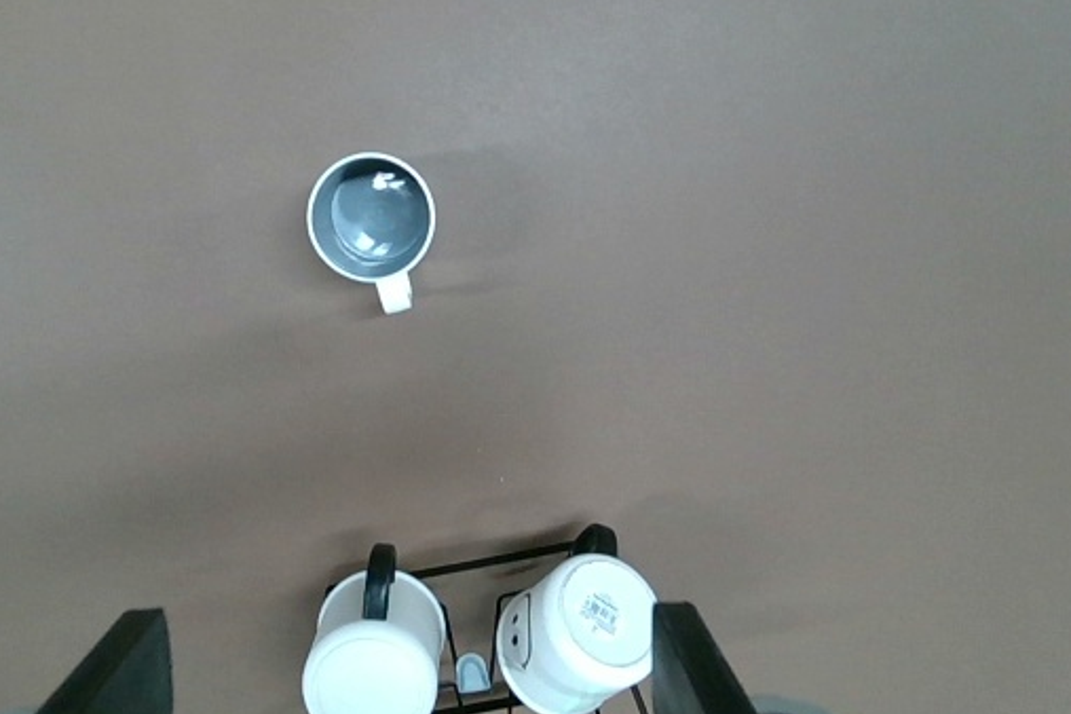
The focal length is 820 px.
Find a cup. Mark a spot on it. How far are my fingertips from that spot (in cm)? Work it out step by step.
Where the fingertips would meet: pixel (412, 619), depth ≈ 16.4 cm
Cup: pixel (368, 214), depth ≈ 61.6 cm
Forward = object depth − fingertip depth = 61.6 − 16.4 = 45.2 cm
Right of the fingertips ≈ -6.2 cm
Down from the fingertips ≈ -14.1 cm
Total distance = √(forward² + right² + down²) = √(45.2² + (-6.2)² + (-14.1)²) = 47.8 cm
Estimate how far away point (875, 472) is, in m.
0.665
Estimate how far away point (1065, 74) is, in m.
0.614
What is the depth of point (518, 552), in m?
0.667
